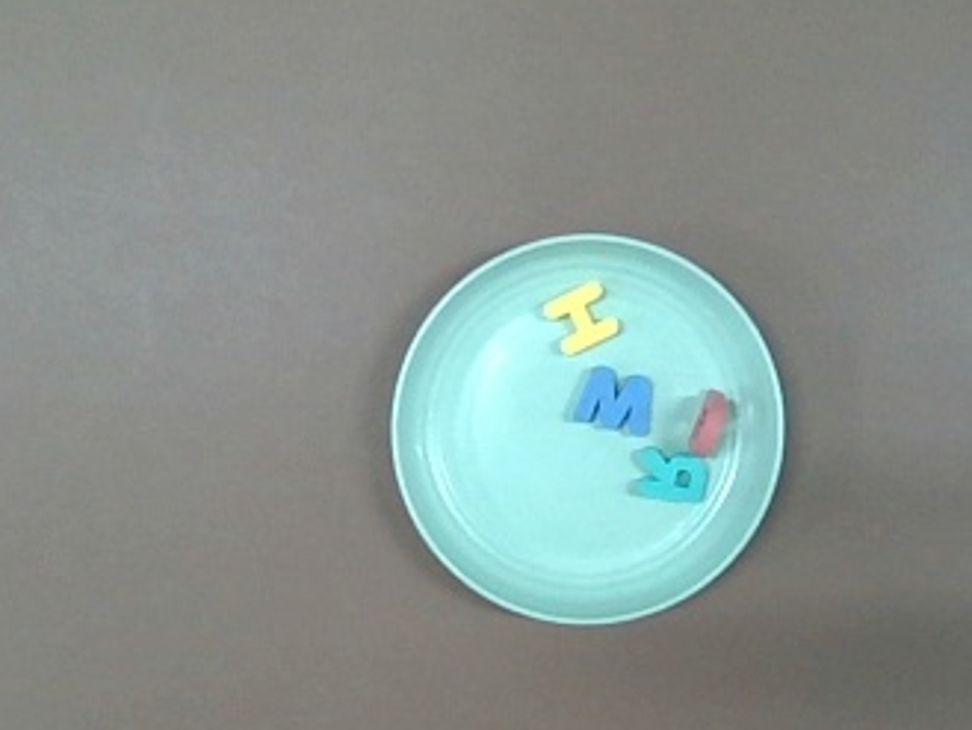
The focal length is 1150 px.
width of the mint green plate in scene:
20.0 centimeters.
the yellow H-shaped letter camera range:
60.1 centimeters.
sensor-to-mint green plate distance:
61.2 centimeters.
